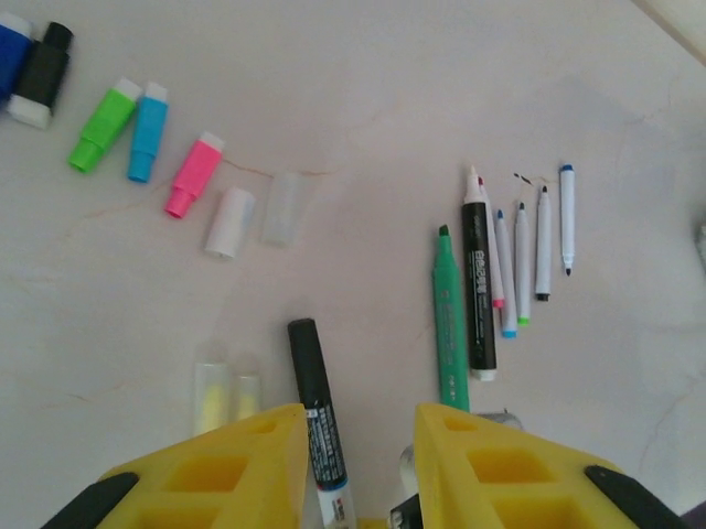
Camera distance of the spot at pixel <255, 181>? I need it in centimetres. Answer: 22 centimeters
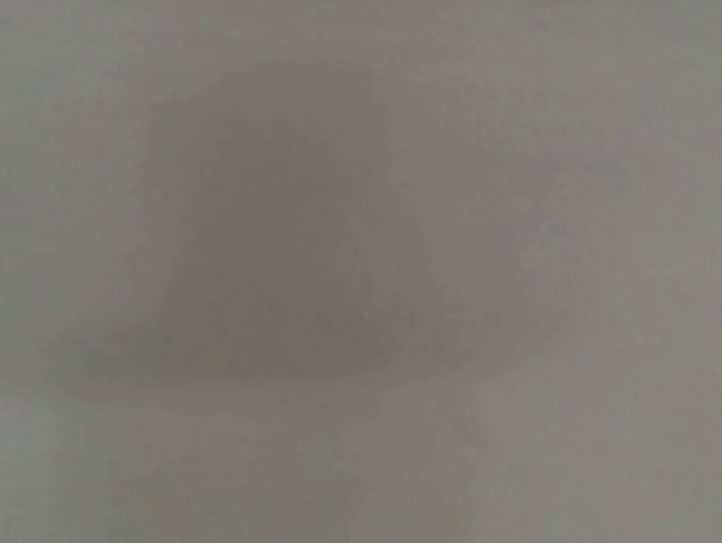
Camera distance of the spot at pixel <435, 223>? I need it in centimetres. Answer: 12 centimeters
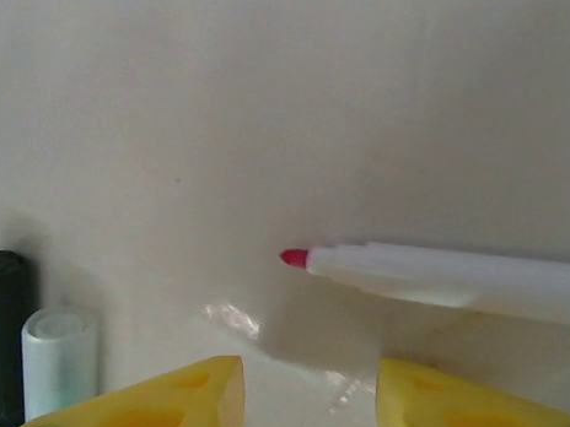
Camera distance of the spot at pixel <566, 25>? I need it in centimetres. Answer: 7 centimeters
